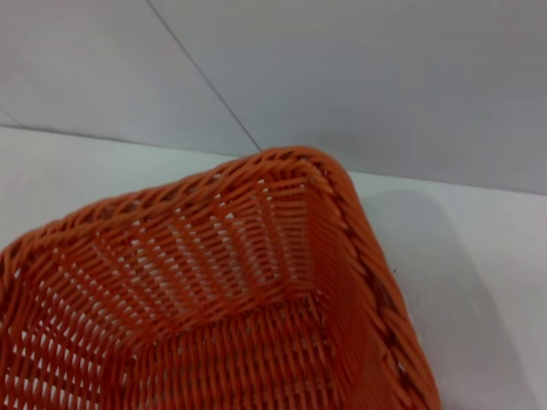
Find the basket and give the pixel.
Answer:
(255, 282)

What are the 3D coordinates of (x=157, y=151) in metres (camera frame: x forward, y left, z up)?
(0.479, 0.112, 0.050)

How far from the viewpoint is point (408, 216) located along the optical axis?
0.366 meters

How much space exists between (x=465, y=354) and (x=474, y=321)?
21 millimetres

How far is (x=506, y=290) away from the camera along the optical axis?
0.309 m

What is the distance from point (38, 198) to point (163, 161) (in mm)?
150

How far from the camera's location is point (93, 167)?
509 mm

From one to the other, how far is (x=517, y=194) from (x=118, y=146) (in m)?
0.362

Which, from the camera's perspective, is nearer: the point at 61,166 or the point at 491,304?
the point at 491,304

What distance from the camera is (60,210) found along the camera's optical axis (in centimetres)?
49.1

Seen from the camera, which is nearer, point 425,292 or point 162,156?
point 425,292

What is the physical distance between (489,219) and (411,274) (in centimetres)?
6.2

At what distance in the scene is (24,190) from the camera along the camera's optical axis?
0.543m

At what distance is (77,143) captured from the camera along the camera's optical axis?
1.809 ft

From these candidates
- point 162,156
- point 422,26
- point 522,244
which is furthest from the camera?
point 162,156

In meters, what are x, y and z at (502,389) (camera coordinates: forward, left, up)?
(0.280, -0.120, -0.099)

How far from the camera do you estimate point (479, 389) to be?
0.285m

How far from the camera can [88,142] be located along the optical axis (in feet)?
1.780
